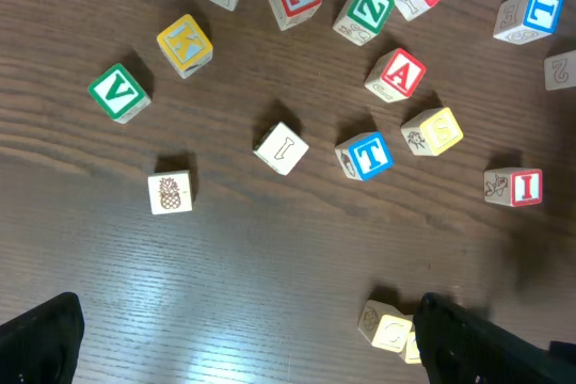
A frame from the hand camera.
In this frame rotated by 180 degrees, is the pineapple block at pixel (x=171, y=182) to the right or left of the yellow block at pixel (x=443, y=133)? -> right
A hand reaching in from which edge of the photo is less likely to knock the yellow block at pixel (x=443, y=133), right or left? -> left
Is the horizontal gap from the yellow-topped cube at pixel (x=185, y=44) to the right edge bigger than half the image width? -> yes
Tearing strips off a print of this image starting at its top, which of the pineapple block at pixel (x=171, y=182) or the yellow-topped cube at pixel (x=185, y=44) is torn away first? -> the yellow-topped cube
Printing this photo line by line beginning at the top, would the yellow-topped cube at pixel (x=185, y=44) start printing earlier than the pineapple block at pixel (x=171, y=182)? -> yes
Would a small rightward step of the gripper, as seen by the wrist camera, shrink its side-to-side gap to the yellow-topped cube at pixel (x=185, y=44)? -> no
